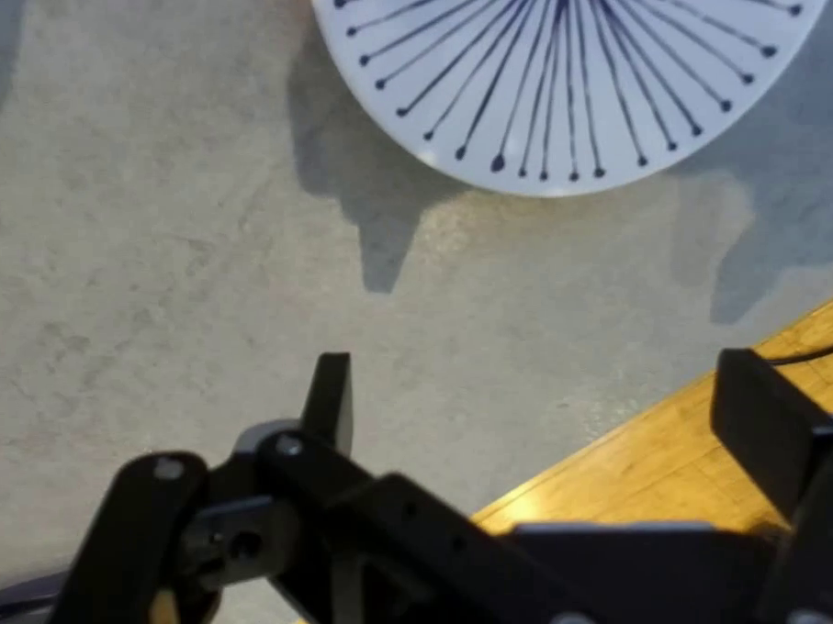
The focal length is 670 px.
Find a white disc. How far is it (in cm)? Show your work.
Pixel: (550, 74)
Edge pixels: (344, 79), (775, 79)
Size in the image = 775 - 344 = 431 px
Real size ~ 9.0 cm
Depth = focal length * real size / size in the image = 670 * 9.0 / 431 = 14.0 cm
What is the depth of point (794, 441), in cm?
12.8
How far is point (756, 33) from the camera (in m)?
0.136
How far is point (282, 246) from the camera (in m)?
0.179
